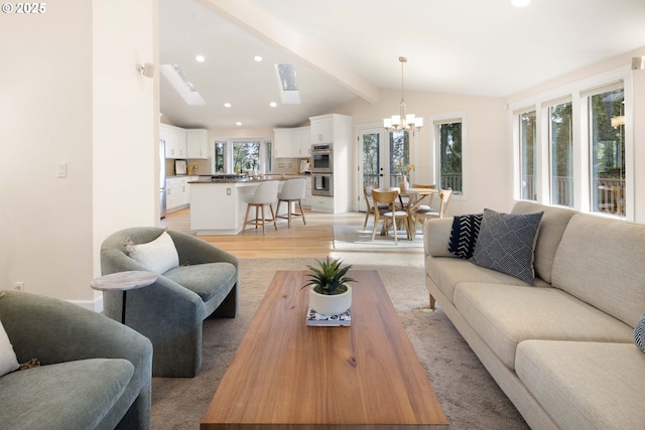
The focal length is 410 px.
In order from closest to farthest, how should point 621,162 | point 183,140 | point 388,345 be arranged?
point 388,345
point 621,162
point 183,140

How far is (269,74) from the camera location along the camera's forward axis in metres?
9.18

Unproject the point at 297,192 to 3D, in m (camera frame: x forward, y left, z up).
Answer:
(8.16, 0.49, 0.44)

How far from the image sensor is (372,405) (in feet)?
4.03

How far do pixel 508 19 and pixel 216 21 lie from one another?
4.59 metres

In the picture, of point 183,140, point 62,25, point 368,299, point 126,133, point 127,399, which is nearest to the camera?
point 127,399

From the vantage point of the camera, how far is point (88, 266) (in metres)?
3.24

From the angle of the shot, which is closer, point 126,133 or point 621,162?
point 126,133

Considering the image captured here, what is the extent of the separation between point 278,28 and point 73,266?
482 cm

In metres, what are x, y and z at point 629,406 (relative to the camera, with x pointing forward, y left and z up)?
(1.16, -0.87, -0.54)

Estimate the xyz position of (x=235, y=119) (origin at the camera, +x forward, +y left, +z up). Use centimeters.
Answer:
(1172, 251, 275)

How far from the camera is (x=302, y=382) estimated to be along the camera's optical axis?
1369 mm

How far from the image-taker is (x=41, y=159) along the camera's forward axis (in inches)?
124

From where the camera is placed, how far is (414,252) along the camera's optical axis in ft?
18.3

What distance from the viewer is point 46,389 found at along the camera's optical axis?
1239 mm

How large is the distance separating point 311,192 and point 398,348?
9624 mm

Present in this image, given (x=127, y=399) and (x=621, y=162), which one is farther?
(x=621, y=162)

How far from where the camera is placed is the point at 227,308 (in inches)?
123

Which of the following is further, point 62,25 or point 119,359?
point 62,25

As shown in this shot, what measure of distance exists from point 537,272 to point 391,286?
1.57 m

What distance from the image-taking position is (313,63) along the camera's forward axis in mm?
7414

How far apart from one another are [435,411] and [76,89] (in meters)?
3.35

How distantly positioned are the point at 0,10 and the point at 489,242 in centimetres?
394
